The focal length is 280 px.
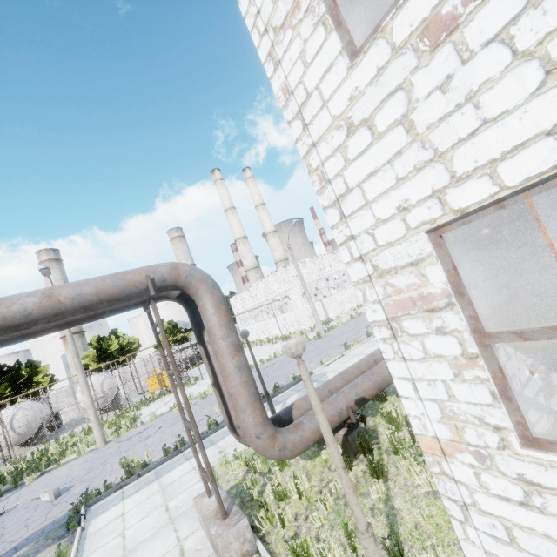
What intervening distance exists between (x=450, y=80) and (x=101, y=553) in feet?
33.8

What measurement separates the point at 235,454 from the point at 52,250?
9517 centimetres

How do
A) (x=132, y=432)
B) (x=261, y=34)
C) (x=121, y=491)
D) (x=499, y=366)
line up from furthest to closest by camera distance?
1. (x=132, y=432)
2. (x=121, y=491)
3. (x=261, y=34)
4. (x=499, y=366)

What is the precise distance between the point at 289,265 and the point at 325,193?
28677 millimetres

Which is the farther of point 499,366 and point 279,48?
point 279,48

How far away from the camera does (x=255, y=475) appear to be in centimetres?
704

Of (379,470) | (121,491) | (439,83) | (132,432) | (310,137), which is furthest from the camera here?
(132,432)

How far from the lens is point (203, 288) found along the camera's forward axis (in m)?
5.57

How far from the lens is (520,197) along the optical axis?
208 centimetres

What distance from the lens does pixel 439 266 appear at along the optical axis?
2660mm

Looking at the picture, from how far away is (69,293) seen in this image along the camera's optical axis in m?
4.47

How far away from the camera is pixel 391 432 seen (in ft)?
19.0

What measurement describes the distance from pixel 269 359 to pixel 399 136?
69.8ft

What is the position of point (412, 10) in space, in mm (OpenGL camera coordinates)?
(1111, 2211, -2301)

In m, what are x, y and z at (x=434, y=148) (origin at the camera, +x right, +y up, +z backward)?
(1.36, 1.14, -2.43)

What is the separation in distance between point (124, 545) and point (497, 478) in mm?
7803

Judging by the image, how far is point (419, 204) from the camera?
8.73ft

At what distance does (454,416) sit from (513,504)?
0.86 m

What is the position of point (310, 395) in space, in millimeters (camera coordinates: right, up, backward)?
(336, -1239, -2947)

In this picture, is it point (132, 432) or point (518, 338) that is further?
point (132, 432)

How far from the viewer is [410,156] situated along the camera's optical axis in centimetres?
261

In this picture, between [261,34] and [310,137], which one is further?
[261,34]

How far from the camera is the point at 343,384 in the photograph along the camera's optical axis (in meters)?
7.80
